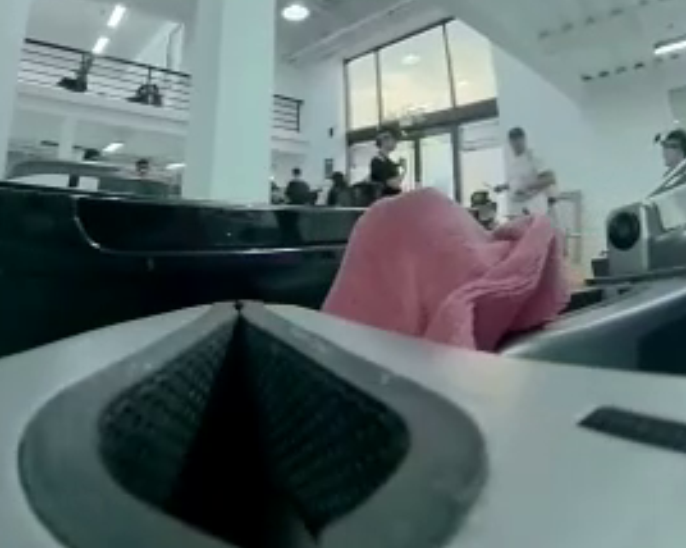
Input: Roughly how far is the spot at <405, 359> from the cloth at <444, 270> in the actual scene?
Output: approximately 4.7 centimeters
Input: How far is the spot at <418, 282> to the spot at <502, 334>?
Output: approximately 3.1 centimeters
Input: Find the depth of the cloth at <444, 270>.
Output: approximately 13.1 centimeters
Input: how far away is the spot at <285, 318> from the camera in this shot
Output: approximately 11.1 centimeters
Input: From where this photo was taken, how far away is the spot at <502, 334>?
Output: approximately 12.9 centimeters
